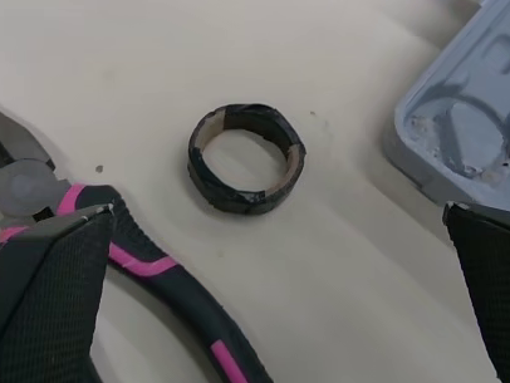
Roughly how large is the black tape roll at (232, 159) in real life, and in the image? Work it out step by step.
True size ≈ 4.2 cm
Endpoints: (189, 159), (303, 159)
Size in pixels = 303 − 189 = 114 px
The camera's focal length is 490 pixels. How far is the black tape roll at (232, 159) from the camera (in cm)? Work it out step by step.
Depth = focal length × true size ÷ size in pixels = 490 × 4.2 ÷ 114 = 18.1 cm
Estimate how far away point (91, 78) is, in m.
0.206
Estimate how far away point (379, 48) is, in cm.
22.2
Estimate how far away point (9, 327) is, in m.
0.060
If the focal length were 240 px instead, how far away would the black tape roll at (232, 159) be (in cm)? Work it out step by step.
Depth = focal length × true size ÷ size in pixels = 240 × 4.2 ÷ 114 = 8.8 cm
